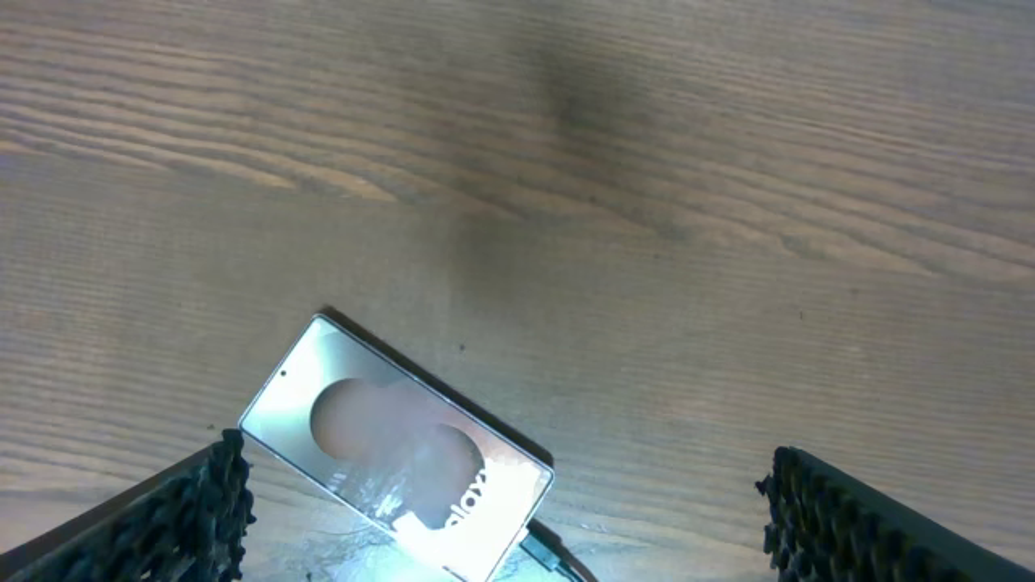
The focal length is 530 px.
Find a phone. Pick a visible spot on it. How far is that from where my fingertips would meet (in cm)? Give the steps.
Where the fingertips would meet: at (517, 477), depth ~ 9.5 cm
Phone: at (353, 414), depth ~ 29.0 cm
Forward = object depth - fingertip depth = 29.0 - 9.5 = 19.5 cm
Right of the fingertips ~ -9.2 cm
Down from the fingertips ~ 3.4 cm
Straight-line distance = sqrt(forward**2 + right**2 + down**2) = sqrt(19.5**2 + (-9.2)**2 + 3.4**2) = 21.8 cm
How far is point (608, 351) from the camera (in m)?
0.31
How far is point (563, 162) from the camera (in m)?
0.33
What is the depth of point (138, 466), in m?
0.29
